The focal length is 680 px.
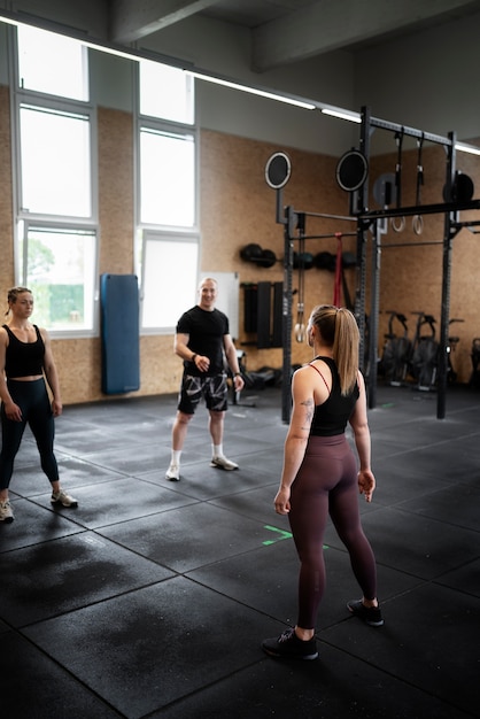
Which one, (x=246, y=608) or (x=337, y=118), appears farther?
(x=337, y=118)

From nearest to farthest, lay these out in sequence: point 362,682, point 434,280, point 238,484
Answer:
point 362,682 < point 238,484 < point 434,280

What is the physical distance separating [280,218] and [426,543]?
424 cm

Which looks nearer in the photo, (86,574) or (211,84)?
(86,574)

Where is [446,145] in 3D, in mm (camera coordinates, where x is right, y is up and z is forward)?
(2289, 2378, 7520)

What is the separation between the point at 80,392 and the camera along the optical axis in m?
9.04

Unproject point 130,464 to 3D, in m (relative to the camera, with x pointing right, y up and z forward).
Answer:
(-0.92, -0.88, 5.67)

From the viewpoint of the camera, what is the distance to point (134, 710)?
2.31 meters

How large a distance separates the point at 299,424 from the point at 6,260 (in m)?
6.66

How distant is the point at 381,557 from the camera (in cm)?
366

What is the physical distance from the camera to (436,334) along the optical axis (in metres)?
11.1

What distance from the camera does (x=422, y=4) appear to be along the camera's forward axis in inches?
304

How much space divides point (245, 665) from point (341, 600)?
72 centimetres

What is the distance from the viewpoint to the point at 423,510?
4457 mm

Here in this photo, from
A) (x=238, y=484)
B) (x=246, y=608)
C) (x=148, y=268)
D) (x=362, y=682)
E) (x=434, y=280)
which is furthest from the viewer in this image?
(x=434, y=280)

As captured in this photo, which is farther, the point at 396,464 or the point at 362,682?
the point at 396,464

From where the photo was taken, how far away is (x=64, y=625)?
290 cm

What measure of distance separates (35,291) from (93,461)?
3.54 m

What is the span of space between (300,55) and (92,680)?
9.23m

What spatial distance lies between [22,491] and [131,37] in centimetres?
609

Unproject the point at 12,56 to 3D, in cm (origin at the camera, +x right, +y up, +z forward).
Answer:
(-271, 359, 804)

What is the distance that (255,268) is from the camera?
10914 mm

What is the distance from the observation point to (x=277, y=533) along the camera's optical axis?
4.01m
